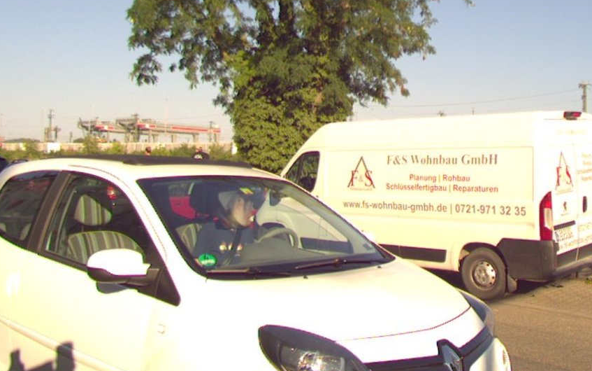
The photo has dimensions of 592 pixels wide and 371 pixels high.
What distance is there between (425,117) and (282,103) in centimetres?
1256

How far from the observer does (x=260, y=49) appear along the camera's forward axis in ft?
71.7

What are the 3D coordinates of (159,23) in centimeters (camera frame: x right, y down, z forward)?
(-409, -479, 2122)

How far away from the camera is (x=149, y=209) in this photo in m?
5.49

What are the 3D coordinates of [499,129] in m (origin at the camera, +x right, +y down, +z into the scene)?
(2.67, -0.71, 8.94)

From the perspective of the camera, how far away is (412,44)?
20.8m

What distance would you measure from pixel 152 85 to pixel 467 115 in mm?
15029

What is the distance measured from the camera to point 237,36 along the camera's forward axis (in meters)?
24.6

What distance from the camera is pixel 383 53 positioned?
68.7 ft

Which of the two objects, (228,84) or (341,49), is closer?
(341,49)

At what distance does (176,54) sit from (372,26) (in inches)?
300

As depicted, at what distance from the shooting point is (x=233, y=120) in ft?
85.3

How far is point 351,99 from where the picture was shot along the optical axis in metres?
22.7

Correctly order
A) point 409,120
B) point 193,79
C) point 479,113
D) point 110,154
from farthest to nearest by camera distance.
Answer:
point 193,79 > point 409,120 > point 479,113 > point 110,154

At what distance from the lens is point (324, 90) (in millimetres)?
21418

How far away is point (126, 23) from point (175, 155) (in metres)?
16.0

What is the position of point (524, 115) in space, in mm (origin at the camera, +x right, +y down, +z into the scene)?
(2940, -868, 8717)

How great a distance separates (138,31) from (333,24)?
6.24 meters

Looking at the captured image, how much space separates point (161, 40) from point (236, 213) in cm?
1900

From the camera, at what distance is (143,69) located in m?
22.6

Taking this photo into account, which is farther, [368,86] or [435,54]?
[368,86]

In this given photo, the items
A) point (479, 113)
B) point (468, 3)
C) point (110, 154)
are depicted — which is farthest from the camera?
point (468, 3)

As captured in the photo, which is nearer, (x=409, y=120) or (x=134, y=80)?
(x=409, y=120)
